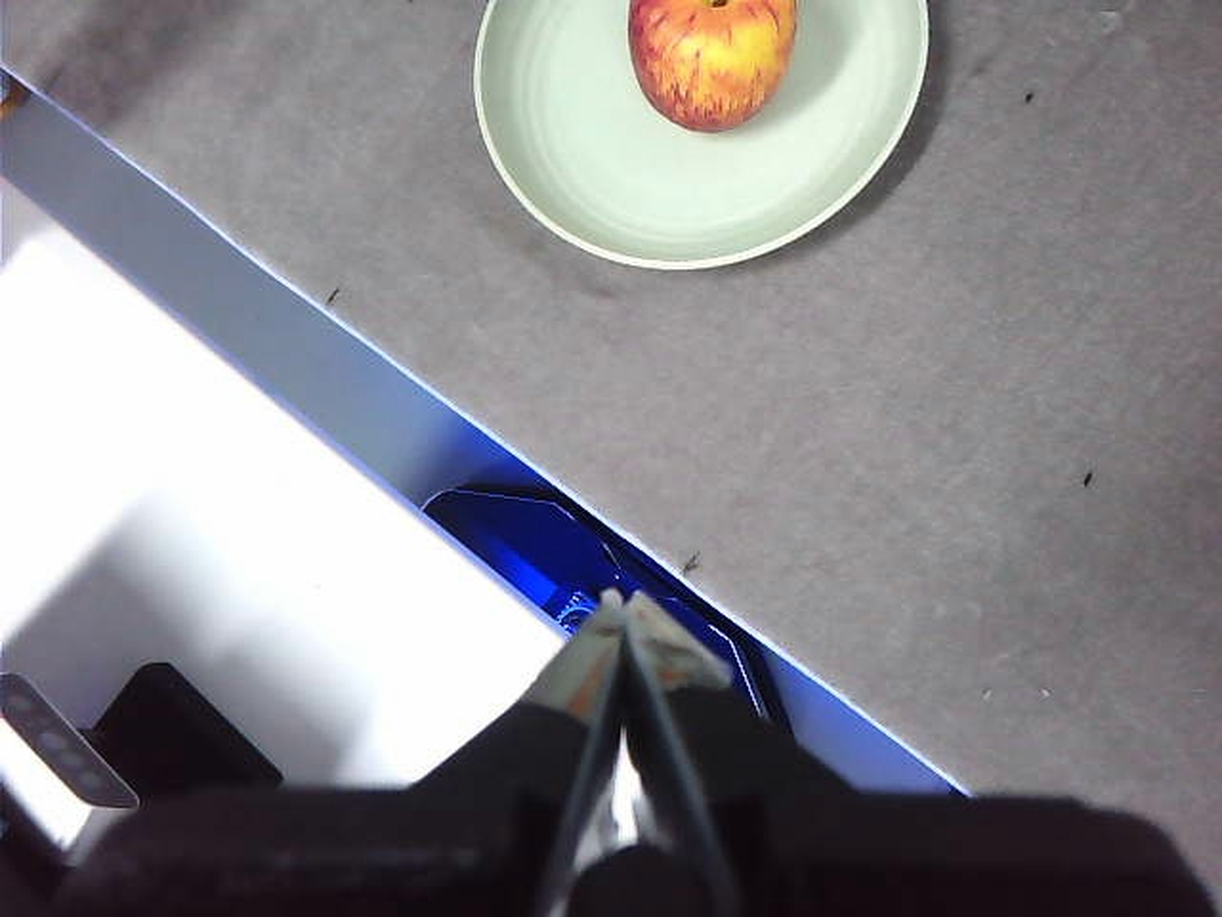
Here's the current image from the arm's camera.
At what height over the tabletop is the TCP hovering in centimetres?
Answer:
approx. 23.8 cm
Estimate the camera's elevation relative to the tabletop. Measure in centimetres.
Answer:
approx. 37.2 cm
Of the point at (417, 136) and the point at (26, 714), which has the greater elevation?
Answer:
the point at (26, 714)
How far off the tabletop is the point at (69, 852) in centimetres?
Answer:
approx. 11.6 cm
